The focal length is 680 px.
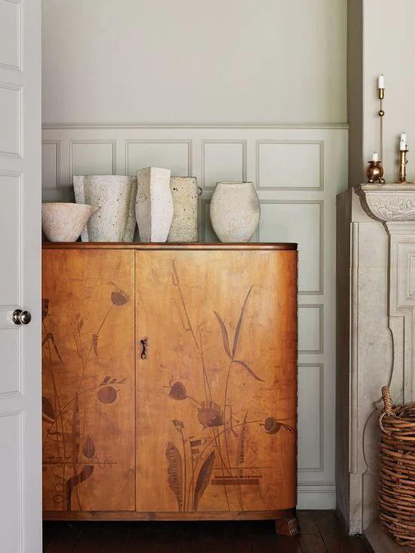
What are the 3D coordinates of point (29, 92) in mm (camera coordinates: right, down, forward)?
(-659, -680, 2547)

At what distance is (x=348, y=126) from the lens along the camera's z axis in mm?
3604

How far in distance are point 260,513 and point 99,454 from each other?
0.79m

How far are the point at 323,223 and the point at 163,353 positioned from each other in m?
1.14

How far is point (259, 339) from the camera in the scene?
3.16 m

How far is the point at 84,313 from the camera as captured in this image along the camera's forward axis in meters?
3.16

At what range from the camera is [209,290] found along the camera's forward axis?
3156 mm

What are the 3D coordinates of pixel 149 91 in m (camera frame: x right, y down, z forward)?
(-0.31, -0.98, 3.65)

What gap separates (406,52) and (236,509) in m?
2.28

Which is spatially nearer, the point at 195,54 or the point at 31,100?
the point at 31,100

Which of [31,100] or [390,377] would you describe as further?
[390,377]

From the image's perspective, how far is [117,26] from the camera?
3.65 m

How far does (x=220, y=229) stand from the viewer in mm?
3376

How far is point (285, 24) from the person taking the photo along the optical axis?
3.63 m

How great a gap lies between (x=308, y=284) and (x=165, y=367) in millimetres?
957

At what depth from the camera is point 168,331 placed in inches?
124

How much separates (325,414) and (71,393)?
1352mm

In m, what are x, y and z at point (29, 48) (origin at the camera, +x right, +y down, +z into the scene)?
(-0.66, -0.84, 2.55)

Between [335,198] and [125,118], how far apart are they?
47.0 inches

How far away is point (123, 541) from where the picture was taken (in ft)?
10.3

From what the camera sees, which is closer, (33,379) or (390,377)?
(33,379)
